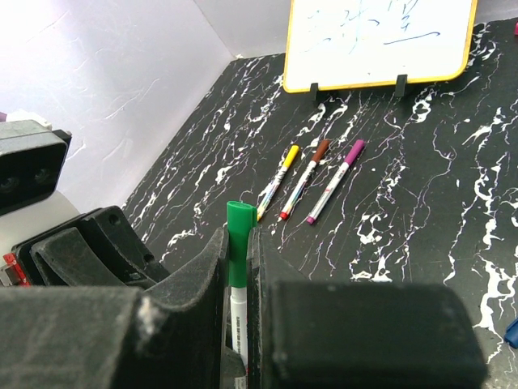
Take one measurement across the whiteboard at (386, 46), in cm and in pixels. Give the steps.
True span ~ 29.7 cm
Edge pixels: (287, 46), (469, 46)
Span in the image = 469 - 287 = 182 px
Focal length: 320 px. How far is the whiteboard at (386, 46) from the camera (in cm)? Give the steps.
Depth = focal length * true span / span in the image = 320 * 29.7 / 182 = 52.2 cm
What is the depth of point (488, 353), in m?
0.262
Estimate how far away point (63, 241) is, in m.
0.158
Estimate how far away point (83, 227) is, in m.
0.181
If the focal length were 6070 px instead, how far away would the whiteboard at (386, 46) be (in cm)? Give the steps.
Depth = focal length * true span / span in the image = 6070 * 29.7 / 182 = 990.5 cm
